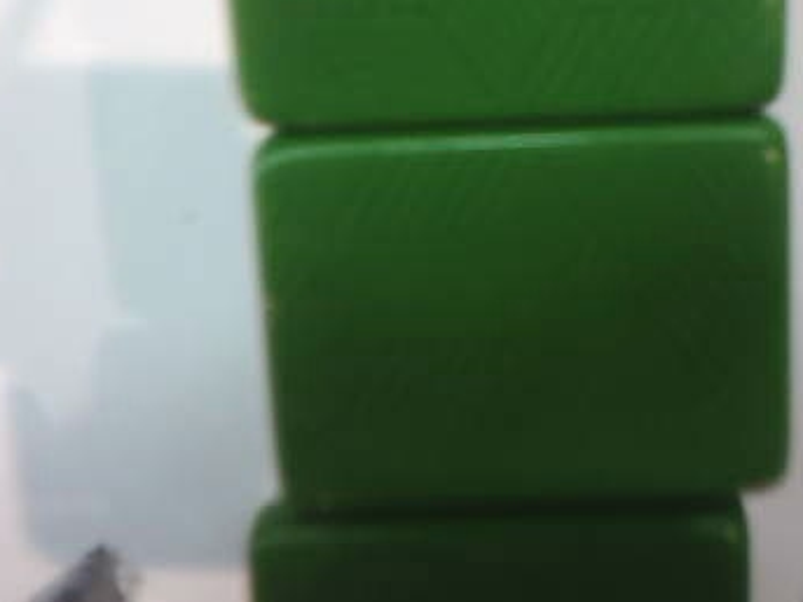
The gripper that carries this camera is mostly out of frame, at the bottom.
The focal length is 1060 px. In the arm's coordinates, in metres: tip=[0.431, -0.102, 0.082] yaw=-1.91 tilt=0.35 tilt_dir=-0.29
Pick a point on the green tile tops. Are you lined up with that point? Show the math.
Green tile tops: pixel (506, 312)
Spot straight below the gripper: (456, 597)
Gap right in the image ~ 0.004 m
Gap up in the image ~ 0.028 m
Image right, in the arm's axes = (cos(yaw), sin(yaw)) = (cos(-1.91), sin(-1.91)) = (-0.333, -0.943)
Image up, in the arm's axes = (-sin(yaw), cos(yaw)) = (0.943, -0.333)
Move = gap right * image right + gap up * image up = 0.004 * (-0.333, -0.943) + 0.028 * (0.943, -0.333) = (0.025, -0.013) m
New position = tip + move = (0.431, -0.102) + (0.025, -0.013) = (0.456, -0.115) m
Distance to move = sqrt(0.025**2 + (-0.013)**2) = 0.028 m
Lined up (within 0.02 m)? 0.028 >= 0.02, so no
